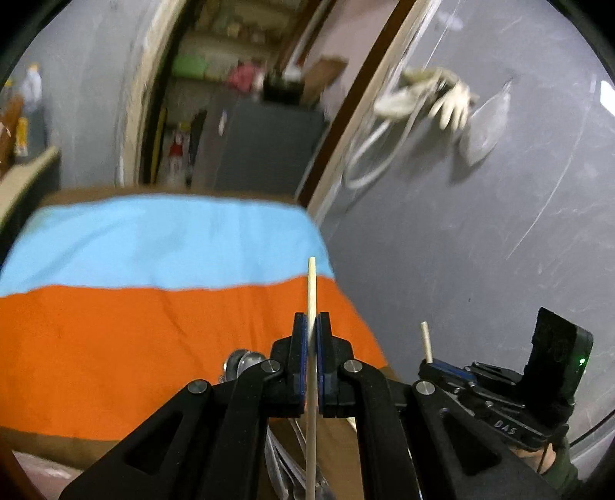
[request] In this picture, how far from the camera is the grey cabinet near column 265, row 149? Report lengths in cm. Return JSON.
[reply] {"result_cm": 100.6}
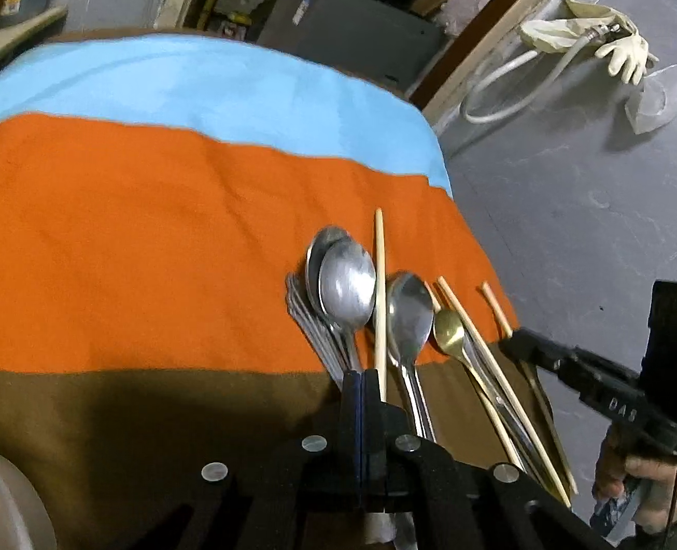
[request] In this picture, how far from the camera is the gold spoon near column 449, row 330? Report lengths in cm. Return JSON.
[reply] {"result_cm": 19.1}
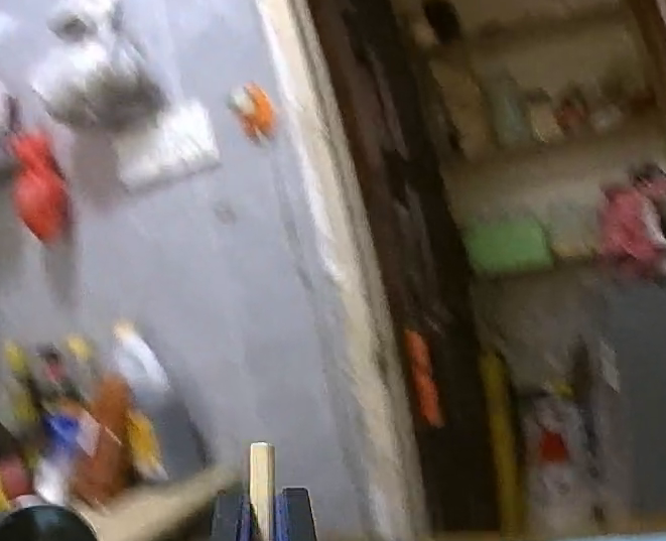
[request] In this picture, how far from the camera is the spot at pixel column 663, row 138? Report lengths in cm. Return JSON.
[reply] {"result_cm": 179.9}
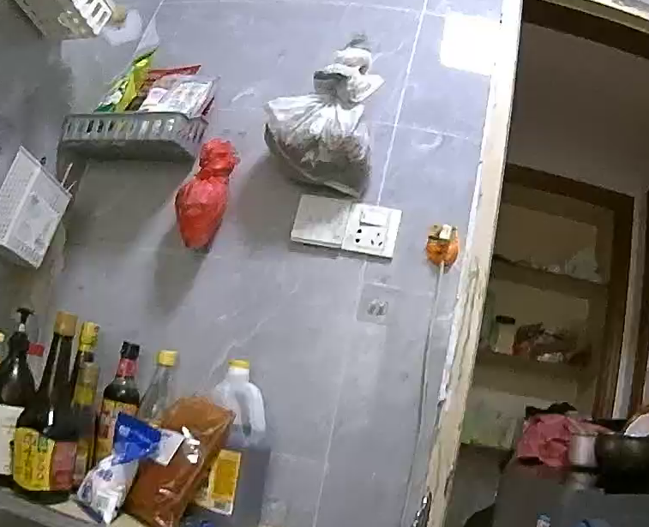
[request] In this picture, how far from the camera is the spot at pixel column 111, row 419? Report lengths in cm. Return JSON.
[reply] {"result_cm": 75.0}
